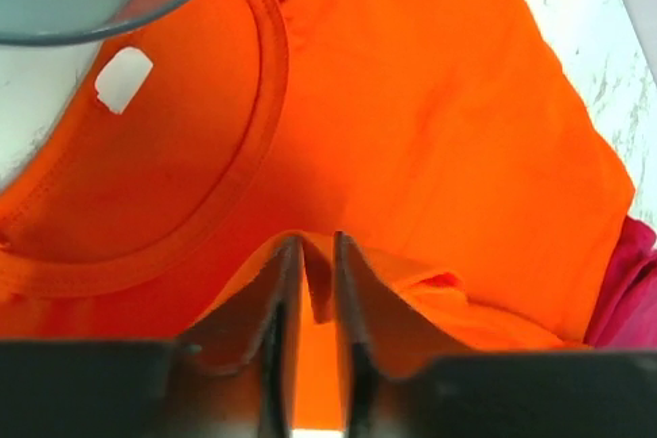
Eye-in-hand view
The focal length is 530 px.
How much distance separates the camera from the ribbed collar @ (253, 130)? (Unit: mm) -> 268
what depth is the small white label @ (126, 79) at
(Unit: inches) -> 8.9
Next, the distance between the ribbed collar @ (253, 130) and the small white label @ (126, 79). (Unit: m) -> 0.067
